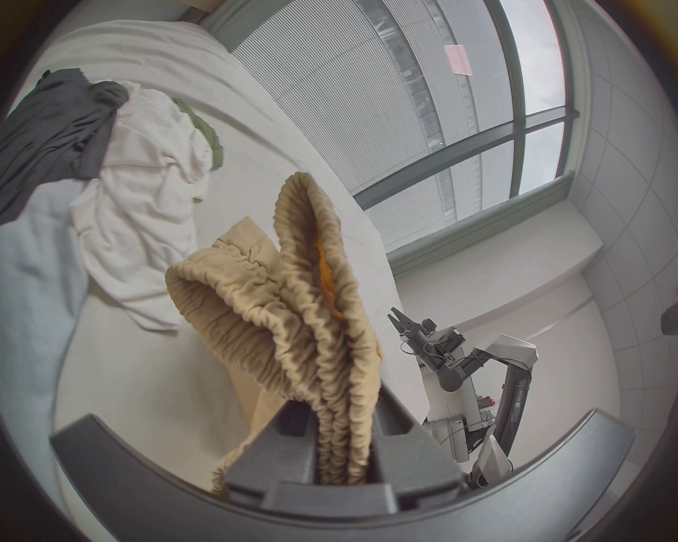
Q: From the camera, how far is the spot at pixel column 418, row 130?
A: 1027 mm.
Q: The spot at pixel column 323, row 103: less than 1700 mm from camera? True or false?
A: True.
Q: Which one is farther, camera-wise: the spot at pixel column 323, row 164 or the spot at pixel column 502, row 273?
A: The spot at pixel column 502, row 273.
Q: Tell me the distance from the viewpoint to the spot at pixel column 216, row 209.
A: 238 mm.
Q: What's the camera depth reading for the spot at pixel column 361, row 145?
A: 1101 mm.
